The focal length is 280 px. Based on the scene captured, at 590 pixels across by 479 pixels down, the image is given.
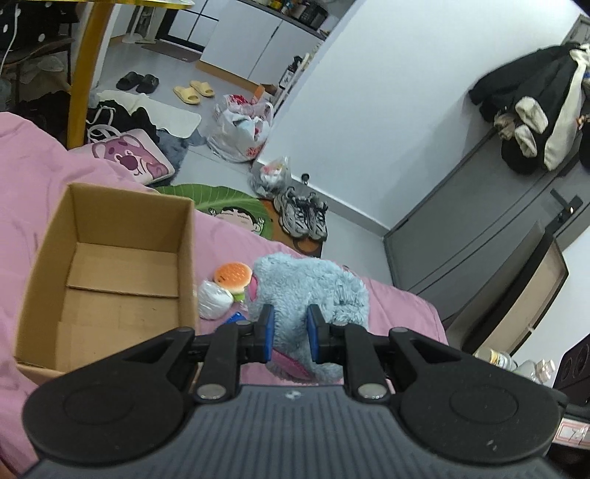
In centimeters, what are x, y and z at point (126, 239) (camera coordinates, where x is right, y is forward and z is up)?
(-20.0, 28.8, 0.7)

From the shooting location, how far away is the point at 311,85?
102.9cm

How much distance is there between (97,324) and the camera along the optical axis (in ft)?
0.733

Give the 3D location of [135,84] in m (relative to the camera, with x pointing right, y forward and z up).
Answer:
(-0.952, 1.252, 0.989)

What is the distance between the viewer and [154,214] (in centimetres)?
27.6

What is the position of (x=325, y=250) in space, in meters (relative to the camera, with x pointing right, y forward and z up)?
(0.159, 1.270, -0.021)

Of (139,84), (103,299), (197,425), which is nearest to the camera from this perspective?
(197,425)

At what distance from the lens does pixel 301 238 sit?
1196 millimetres

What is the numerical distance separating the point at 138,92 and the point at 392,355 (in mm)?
1798

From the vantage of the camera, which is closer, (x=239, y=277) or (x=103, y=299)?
(x=103, y=299)

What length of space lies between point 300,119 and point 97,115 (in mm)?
896

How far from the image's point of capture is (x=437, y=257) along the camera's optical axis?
3.910 ft

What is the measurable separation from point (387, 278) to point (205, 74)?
206.9 centimetres

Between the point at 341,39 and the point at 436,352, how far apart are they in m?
1.182

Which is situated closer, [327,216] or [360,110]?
[360,110]

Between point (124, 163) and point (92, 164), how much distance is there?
0.576 m

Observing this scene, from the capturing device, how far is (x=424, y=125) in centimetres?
109.9

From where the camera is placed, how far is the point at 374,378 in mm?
65

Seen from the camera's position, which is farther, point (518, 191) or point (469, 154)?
point (469, 154)

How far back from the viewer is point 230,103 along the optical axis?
1387 mm

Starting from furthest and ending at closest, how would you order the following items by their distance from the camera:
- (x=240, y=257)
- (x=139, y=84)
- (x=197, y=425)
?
1. (x=139, y=84)
2. (x=240, y=257)
3. (x=197, y=425)

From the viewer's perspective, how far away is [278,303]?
15.0 cm

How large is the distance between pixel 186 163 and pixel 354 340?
1221 mm
